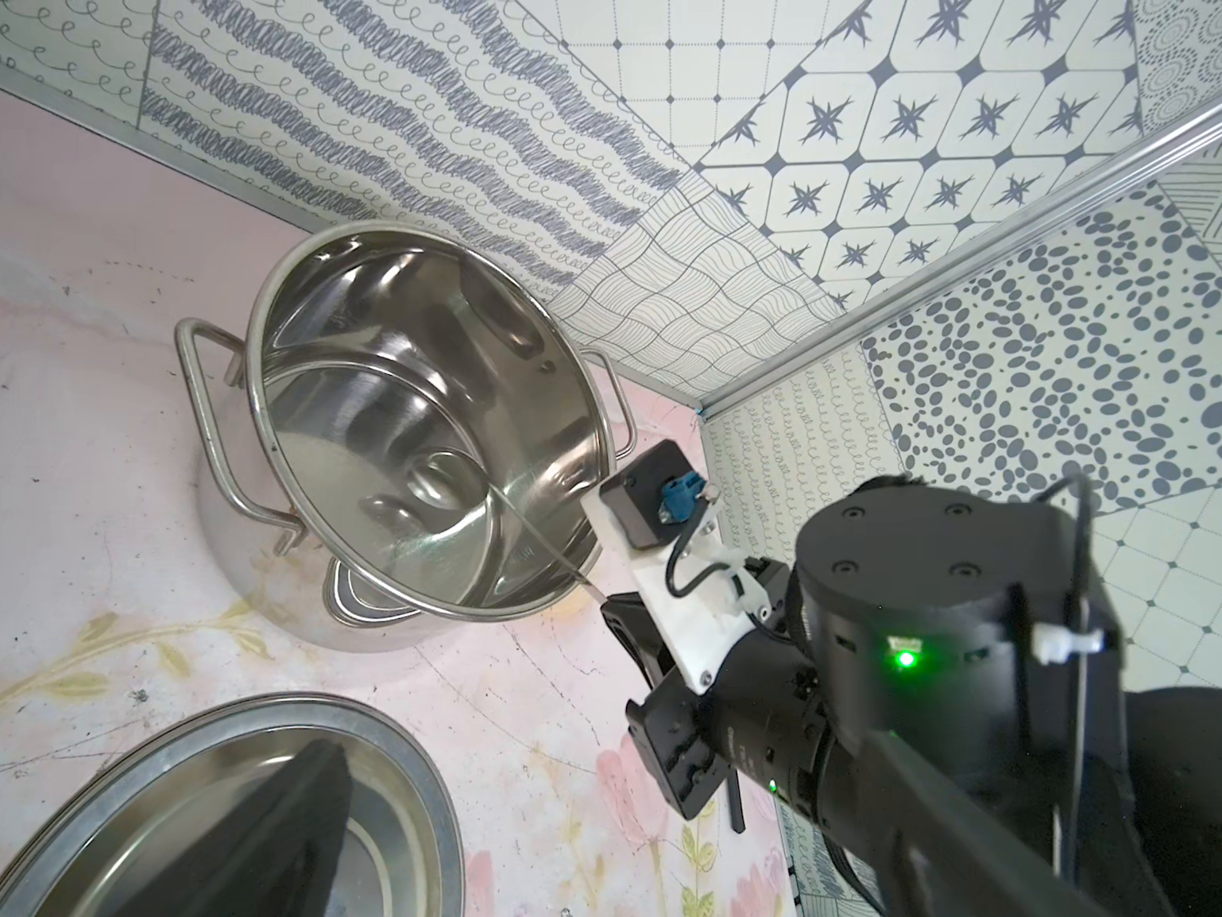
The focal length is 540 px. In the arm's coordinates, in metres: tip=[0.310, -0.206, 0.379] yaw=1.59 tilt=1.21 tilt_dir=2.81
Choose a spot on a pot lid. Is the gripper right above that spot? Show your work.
Pot lid: at (169, 792)
Going straight down, the gripper lands at: (193, 834)
Offset right in the picture ≈ -0.020 m
Offset up in the picture ≈ 0.018 m
Picture right, in the arm's axes = (cos(yaw), sin(yaw)) = (cos(1.59), sin(1.59)) = (-0.019, 1.000)
Picture up, in the arm's axes = (-sin(yaw), cos(yaw)) = (-1.000, -0.019)
Move = offset right · picture right + offset up · picture up = -0.020 · (-0.019, 1.000) + 0.018 · (-1.000, -0.019) = (-0.018, -0.020) m
Goal = tip + move = (0.310, -0.206) + (-0.018, -0.020) = (0.292, -0.226) m
Distance to move = √((-0.018)² + (-0.020)²) = 0.027 m
Lined up (within 0.02 m)? 0.027 ≥ 0.02, so no
